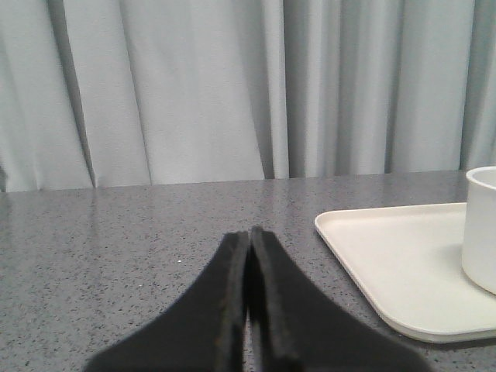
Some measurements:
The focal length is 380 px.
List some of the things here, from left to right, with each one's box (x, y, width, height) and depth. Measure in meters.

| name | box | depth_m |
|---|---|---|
| white curtain | [0, 0, 496, 191] | 0.567 |
| white tray | [315, 203, 181, 140] | 0.355 |
| white cup | [462, 166, 34, 128] | 0.298 |

